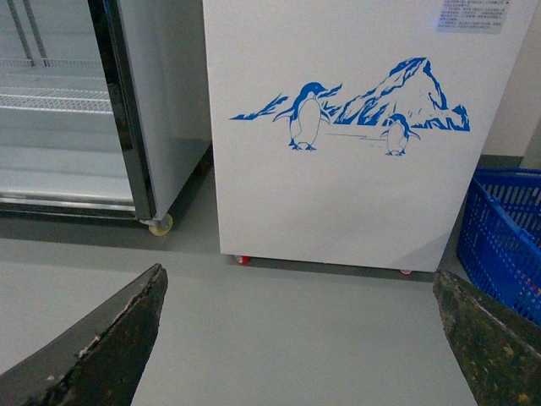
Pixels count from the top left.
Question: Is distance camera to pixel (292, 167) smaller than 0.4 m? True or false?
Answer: false

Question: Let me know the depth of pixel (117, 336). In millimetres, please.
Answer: 73 mm

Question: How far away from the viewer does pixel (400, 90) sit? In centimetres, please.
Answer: 56.8 cm

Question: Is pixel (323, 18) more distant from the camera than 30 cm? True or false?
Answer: true

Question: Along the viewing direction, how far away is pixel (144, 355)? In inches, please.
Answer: 3.4 in

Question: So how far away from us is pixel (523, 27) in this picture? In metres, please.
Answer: 0.504 m

